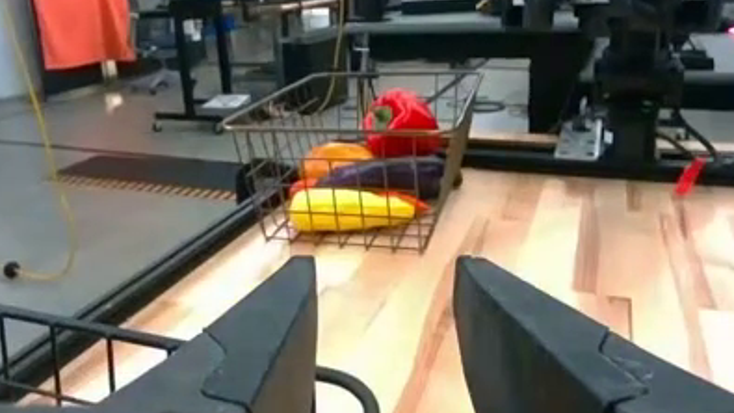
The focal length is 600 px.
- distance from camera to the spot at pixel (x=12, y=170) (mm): 3743
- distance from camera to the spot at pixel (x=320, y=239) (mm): 593
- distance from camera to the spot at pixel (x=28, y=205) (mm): 3141
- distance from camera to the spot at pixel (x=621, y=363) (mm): 69
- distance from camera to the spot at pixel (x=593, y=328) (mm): 79
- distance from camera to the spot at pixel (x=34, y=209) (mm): 3109
